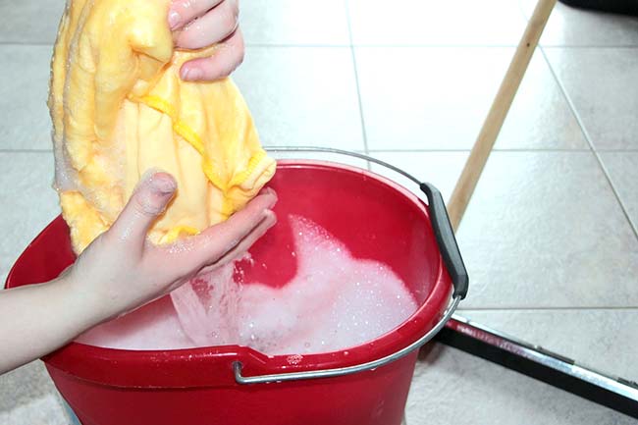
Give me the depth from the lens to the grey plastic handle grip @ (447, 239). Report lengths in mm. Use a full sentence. Seen from the camera, the grey plastic handle grip @ (447, 239) lies at a depth of 971 millimetres.
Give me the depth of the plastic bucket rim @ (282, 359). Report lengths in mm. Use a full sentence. Seen from the camera, the plastic bucket rim @ (282, 359) lies at a depth of 886 millimetres.
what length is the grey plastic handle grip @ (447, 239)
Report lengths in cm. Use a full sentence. The span of the grey plastic handle grip @ (447, 239) along its longest direction is 9.9 centimetres.
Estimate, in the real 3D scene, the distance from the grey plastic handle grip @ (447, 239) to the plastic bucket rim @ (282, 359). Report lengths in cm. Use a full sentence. Measured point to point, the grey plastic handle grip @ (447, 239) and the plastic bucket rim @ (282, 359) are 18.1 centimetres apart.
